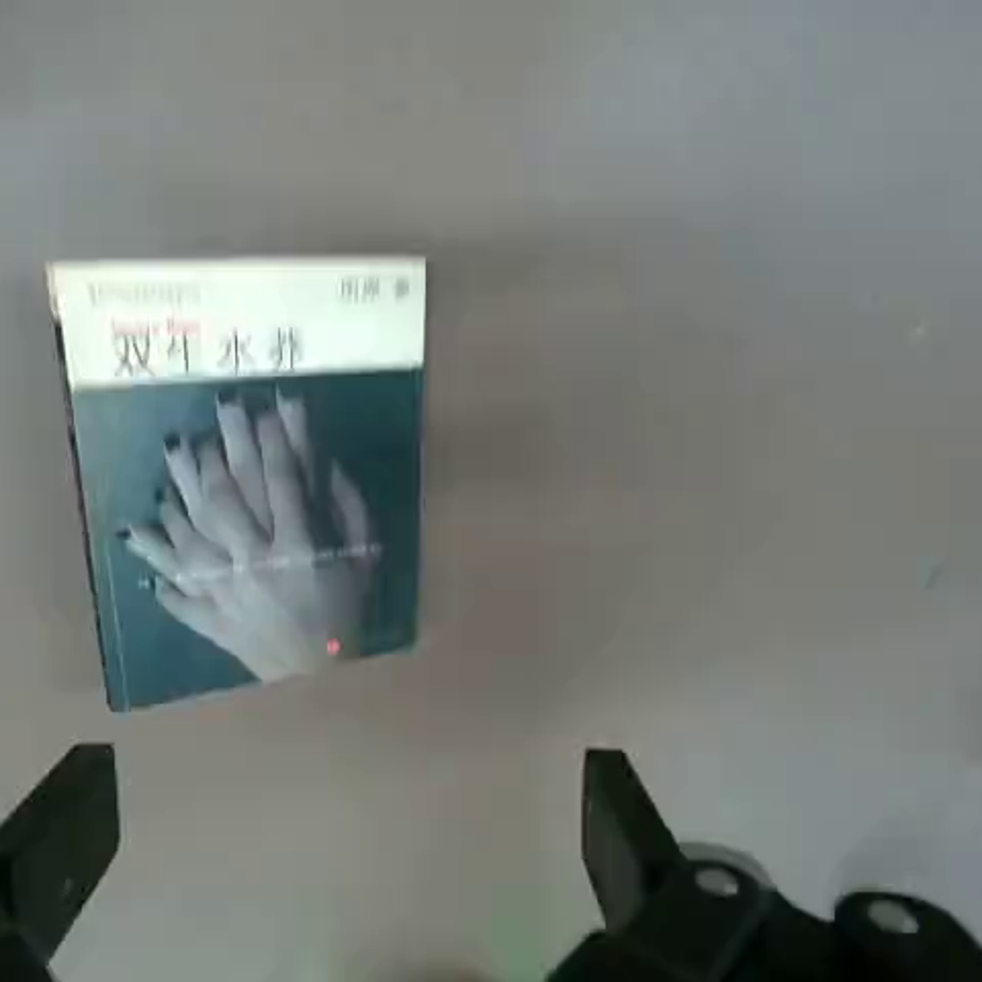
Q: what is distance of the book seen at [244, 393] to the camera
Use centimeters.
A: ~36.6 cm
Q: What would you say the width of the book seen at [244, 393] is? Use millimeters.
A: ~165 mm
